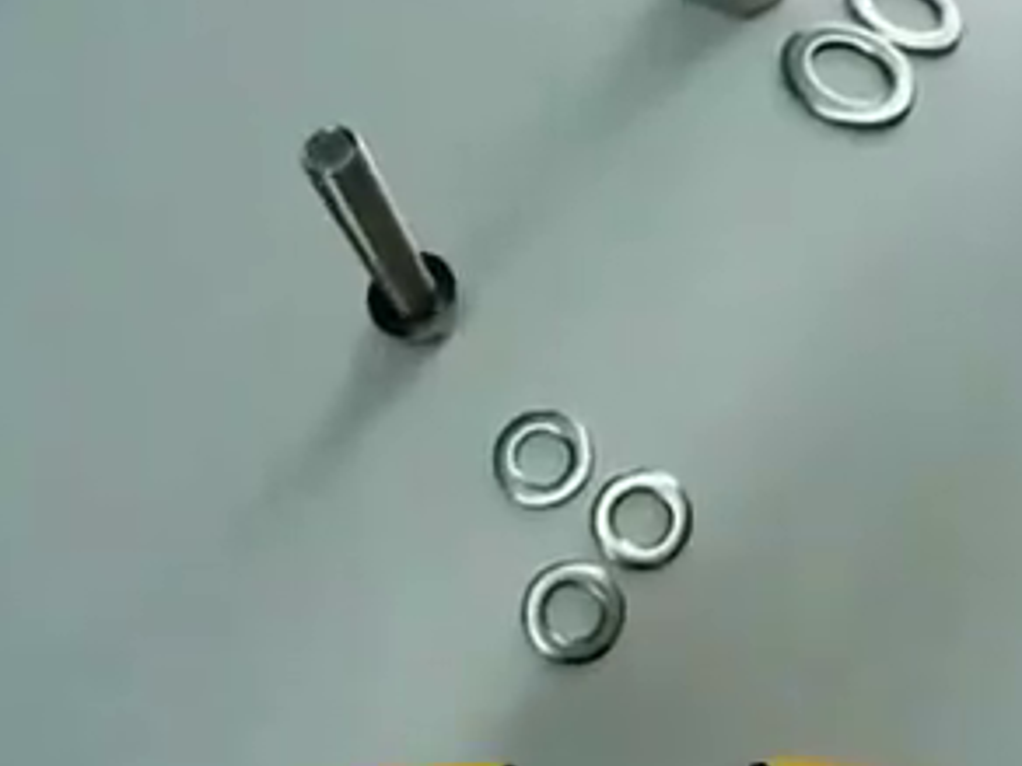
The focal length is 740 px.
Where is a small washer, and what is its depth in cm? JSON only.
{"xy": [617, 547], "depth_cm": 13.9}
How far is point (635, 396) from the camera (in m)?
0.147
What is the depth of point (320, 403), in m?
0.147
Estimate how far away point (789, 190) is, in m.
0.158
